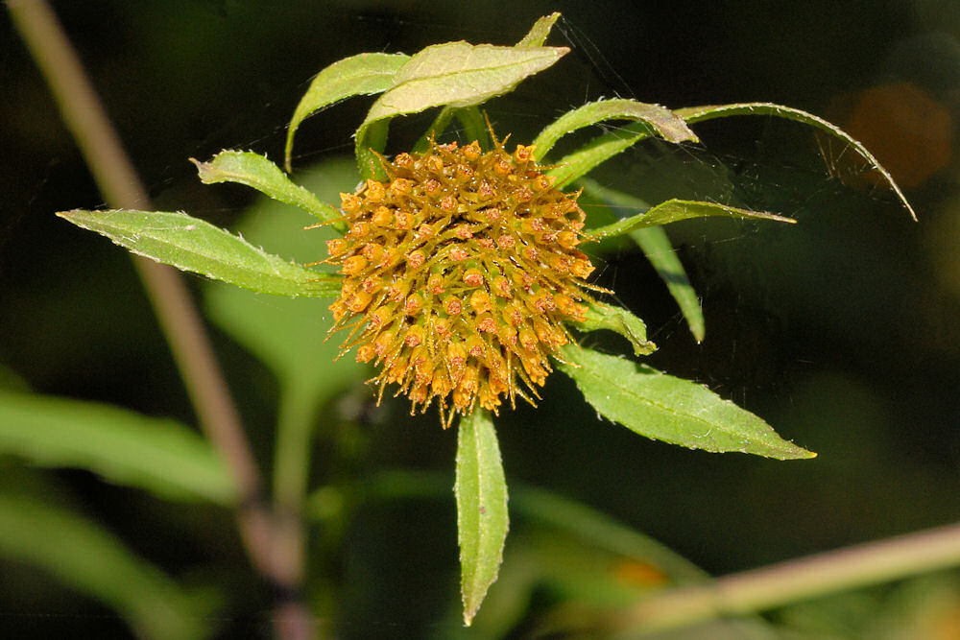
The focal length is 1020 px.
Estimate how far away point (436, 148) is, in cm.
5.5
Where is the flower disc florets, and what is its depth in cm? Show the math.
Pixel: (460, 275)
Edge pixels: (444, 425), (479, 145)
Span in pixels = √((479 − 444)² + (425 − 145)²) = 282 px
Real span ≈ 1.5 cm
Distance from the camera = focal length × real span / span in pixels = 1020 × 1.5 / 282 = 5.4 cm
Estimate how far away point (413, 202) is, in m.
0.054
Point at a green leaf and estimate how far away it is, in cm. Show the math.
Pixel: (204, 251)
Edge pixels: (59, 213), (339, 292)
Span in pixels = √((339 − 59)² + (292 − 213)²) = 291 px
Real span ≈ 1.5 cm
Distance from the camera = focal length × real span / span in pixels = 1020 × 1.5 / 291 = 5.3 cm
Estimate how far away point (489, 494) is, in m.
0.056
